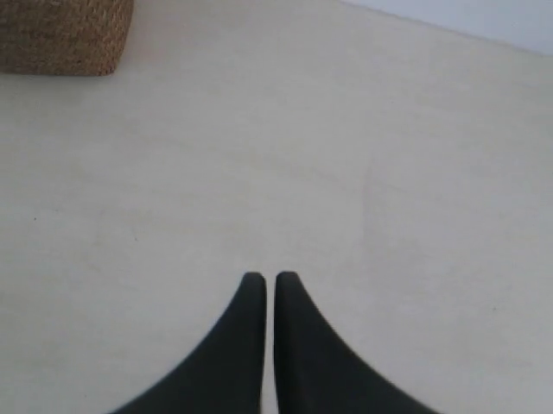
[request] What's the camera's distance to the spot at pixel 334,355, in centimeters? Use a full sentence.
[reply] The spot at pixel 334,355 sits 7.6 cm from the camera.
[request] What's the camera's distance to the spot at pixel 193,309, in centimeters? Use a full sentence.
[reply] Along the camera's viewing axis, the spot at pixel 193,309 is 41.2 cm out.
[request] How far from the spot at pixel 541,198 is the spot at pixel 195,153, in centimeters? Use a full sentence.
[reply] The spot at pixel 195,153 and the spot at pixel 541,198 sit about 39.7 cm from each other.
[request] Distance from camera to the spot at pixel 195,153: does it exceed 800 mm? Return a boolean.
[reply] False
